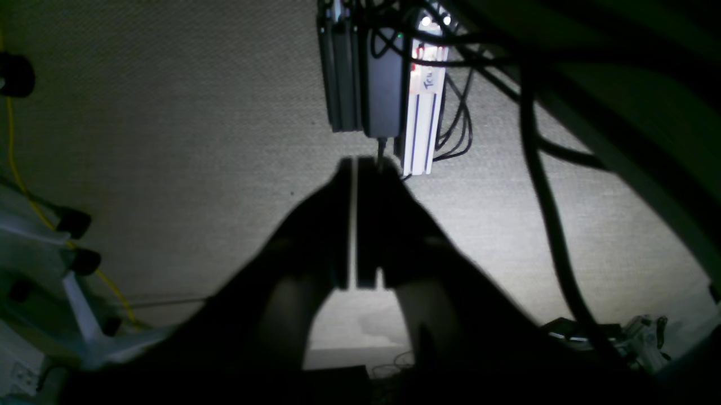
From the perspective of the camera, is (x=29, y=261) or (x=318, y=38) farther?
(x=29, y=261)

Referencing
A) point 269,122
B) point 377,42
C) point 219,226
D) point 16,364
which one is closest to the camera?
point 377,42

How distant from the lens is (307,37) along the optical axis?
0.529 metres

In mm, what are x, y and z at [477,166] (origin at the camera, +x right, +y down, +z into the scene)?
(270, -95, 747)

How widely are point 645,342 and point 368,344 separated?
136.5cm

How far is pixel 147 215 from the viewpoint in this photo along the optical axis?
816 millimetres

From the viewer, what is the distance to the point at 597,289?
46.87 inches

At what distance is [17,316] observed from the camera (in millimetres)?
1064

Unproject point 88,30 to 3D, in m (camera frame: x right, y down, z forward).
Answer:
(-0.477, -0.301, 0.515)

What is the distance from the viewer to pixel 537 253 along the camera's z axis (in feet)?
3.314

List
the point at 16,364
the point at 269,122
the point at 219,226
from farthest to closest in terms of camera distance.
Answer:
the point at 16,364, the point at 219,226, the point at 269,122

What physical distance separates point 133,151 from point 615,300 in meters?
1.738

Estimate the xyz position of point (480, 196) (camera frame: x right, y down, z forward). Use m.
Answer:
(0.303, -0.025, 0.817)

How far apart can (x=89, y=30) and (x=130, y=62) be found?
0.071 metres

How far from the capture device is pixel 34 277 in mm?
964

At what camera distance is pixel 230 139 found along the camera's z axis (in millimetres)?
662

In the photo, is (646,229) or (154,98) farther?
(646,229)

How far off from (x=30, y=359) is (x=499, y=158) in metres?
1.928

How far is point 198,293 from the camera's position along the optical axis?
1091mm

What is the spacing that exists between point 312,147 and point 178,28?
312 mm

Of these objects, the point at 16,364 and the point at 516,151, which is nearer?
the point at 516,151

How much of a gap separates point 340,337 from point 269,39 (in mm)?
1194

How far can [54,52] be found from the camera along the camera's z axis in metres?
0.535
